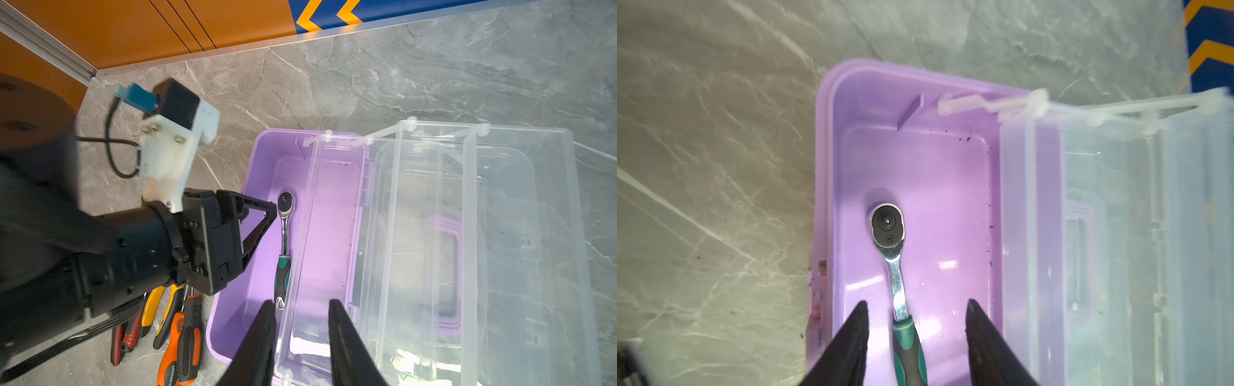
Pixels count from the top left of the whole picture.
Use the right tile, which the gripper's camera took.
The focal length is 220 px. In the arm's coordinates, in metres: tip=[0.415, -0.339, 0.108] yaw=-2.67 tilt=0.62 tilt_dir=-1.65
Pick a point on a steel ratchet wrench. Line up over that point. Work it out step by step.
Steel ratchet wrench: at (887, 224)
Going straight down, the gripper lands at: (878, 263)
Error right in the picture ≈ 0.003 m
Error up in the picture ≈ 0.030 m
Picture right, in the arm's axes = (cos(yaw), sin(yaw)) = (cos(-2.67), sin(-2.67)) = (-0.891, -0.454)
Picture up, in the arm's axes = (-sin(yaw), cos(yaw)) = (0.454, -0.891)
Move = error right × picture right + error up × picture up = 0.003 × (-0.891, -0.454) + 0.030 × (0.454, -0.891) = (0.011, -0.028) m
Target = tip + move = (0.415, -0.339) + (0.011, -0.028) = (0.426, -0.367) m
Length of the move = √(0.011² + (-0.028)²) = 0.030 m
Already lined up (within 0.02 m)? 0.030 ≥ 0.02, so no
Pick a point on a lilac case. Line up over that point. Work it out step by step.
Lilac case: at (831, 167)
Going straight down, the gripper lands at: (878, 263)
Error right in the picture ≈ -0.036 m
Error up in the picture ≈ 0.061 m
Picture right, in the arm's axes = (cos(yaw), sin(yaw)) = (cos(-2.67), sin(-2.67)) = (-0.891, -0.454)
Picture up, in the arm's axes = (-sin(yaw), cos(yaw)) = (0.454, -0.891)
Move = error right × picture right + error up × picture up = -0.036 × (-0.891, -0.454) + 0.061 × (0.454, -0.891) = (0.060, -0.038) m
Target = tip + move = (0.415, -0.339) + (0.060, -0.038) = (0.475, -0.377) m
Length of the move = √(0.060² + (-0.038)²) = 0.071 m
Already lined up (within 0.02 m)? 0.071 ≥ 0.02, so no
